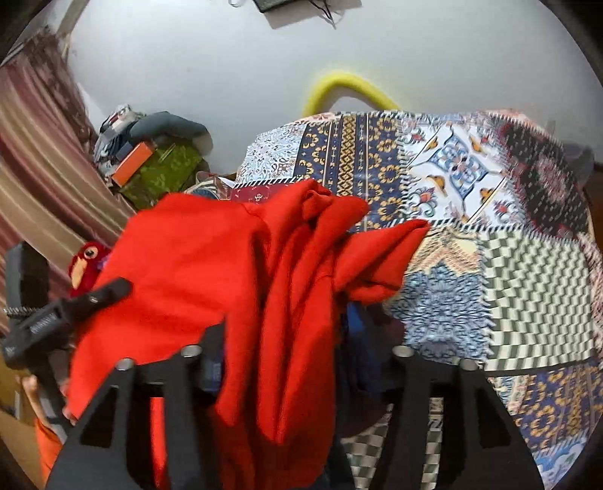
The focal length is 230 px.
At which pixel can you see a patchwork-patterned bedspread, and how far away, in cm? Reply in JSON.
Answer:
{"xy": [470, 210], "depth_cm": 25.4}

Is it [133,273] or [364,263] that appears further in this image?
[133,273]

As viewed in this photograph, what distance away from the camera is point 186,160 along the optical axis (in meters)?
1.263

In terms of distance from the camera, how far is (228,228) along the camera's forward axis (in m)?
0.145

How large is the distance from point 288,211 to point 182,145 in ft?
4.785

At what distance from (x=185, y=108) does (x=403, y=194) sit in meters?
1.437

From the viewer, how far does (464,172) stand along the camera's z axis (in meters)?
0.274

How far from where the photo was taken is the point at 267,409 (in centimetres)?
7.1

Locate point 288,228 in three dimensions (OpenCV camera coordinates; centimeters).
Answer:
(-0.3, -1.0, 10.5)

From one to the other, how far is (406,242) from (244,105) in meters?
1.323

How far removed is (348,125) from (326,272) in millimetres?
412

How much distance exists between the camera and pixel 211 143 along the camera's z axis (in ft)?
4.485

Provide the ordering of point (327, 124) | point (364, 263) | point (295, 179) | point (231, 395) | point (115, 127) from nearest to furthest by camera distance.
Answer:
point (231, 395) < point (364, 263) < point (295, 179) < point (327, 124) < point (115, 127)

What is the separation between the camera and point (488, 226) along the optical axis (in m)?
0.231

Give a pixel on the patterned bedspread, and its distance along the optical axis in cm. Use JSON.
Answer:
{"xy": [490, 264], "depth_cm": 20.4}

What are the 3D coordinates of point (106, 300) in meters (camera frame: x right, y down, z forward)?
(-0.144, 0.039, 0.131)

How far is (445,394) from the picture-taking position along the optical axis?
5.8cm

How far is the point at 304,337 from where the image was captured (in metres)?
0.084

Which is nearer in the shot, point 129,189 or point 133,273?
point 133,273
